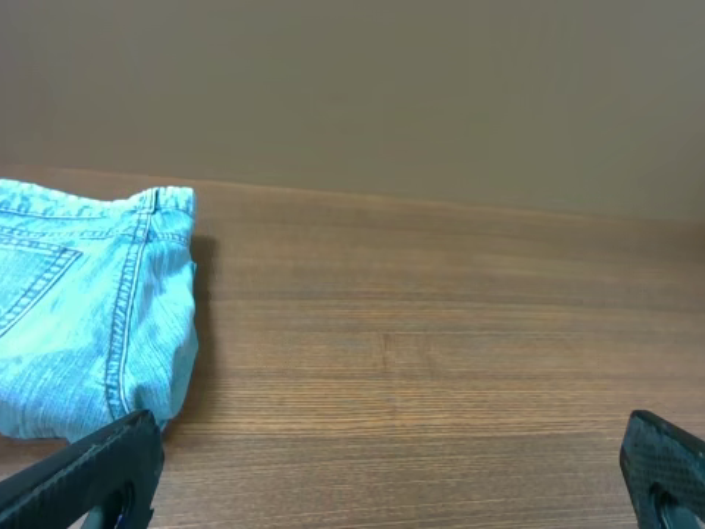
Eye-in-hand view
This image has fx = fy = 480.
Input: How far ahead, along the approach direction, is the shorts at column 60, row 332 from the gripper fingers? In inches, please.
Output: 6.2 inches ahead.
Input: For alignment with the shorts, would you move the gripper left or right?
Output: Looks like left.
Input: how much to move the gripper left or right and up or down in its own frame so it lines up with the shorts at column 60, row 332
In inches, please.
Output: It's 7.6 inches left and 3.3 inches down in the gripper's frame.
